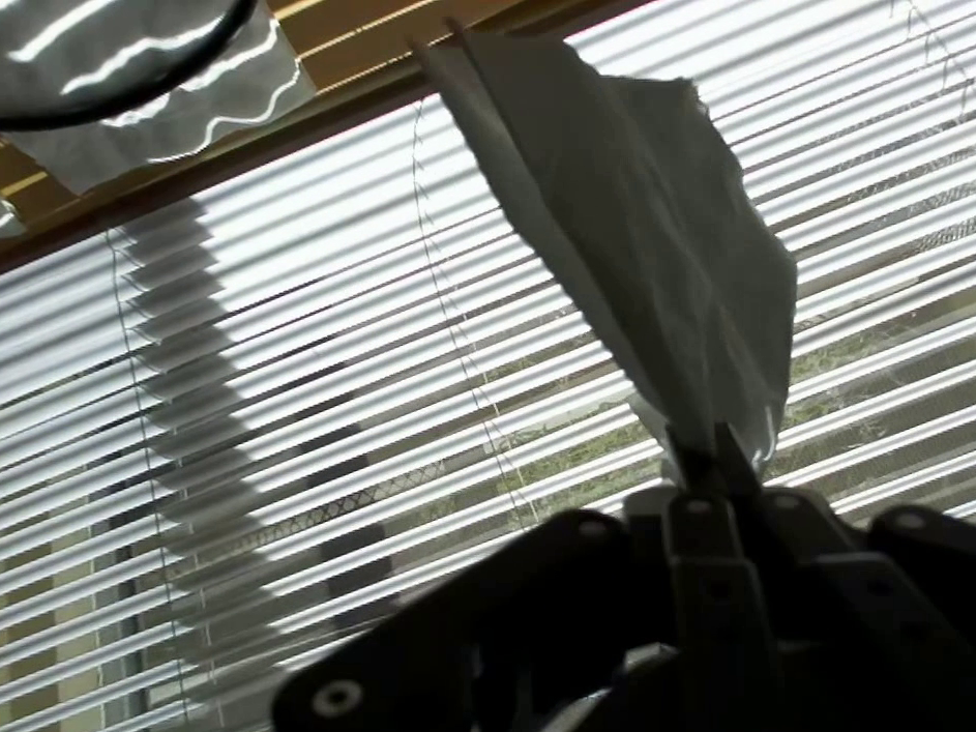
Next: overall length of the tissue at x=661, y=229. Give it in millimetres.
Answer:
It comes to about 99 millimetres.
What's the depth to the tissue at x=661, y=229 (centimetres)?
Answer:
15.5 centimetres or so.
